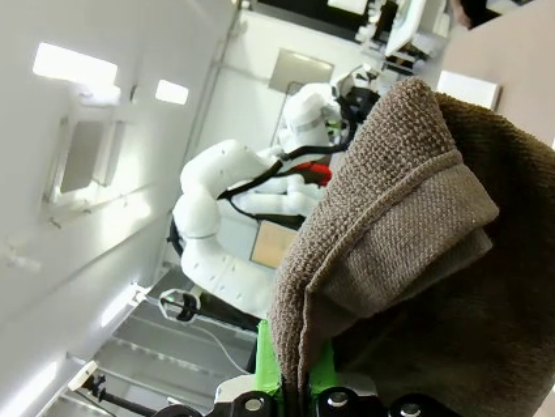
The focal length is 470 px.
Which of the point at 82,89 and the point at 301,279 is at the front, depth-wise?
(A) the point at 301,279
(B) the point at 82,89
A
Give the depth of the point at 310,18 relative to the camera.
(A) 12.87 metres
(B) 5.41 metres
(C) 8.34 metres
B
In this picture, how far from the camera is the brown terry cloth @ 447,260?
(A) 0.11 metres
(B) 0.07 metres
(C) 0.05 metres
A
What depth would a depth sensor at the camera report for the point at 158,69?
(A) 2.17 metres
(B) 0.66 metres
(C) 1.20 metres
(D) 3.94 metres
D
